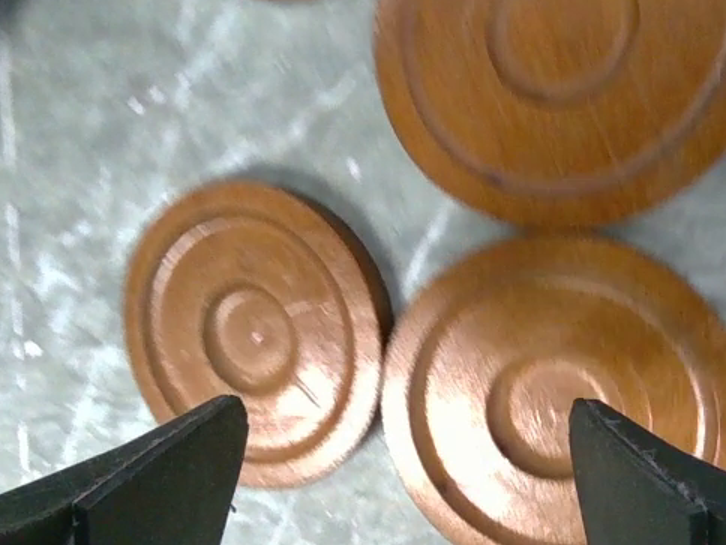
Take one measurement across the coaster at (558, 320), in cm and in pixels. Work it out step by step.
Real size ≈ 10.8 cm
Opposite edges: (419, 505), (698, 296)
Apparent size = √((698 − 419)² + (505 − 296)²) = 349 px
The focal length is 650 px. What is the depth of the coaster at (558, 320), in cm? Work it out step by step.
Depth = focal length × real size ÷ apparent size = 650 × 10.8 ÷ 349 = 20.1 cm
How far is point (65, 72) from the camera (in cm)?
24.8
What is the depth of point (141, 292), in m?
0.241
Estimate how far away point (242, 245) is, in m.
0.223
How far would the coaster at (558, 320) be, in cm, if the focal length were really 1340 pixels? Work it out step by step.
Depth = focal length × real size ÷ apparent size = 1340 × 10.8 ÷ 349 = 41.5 cm
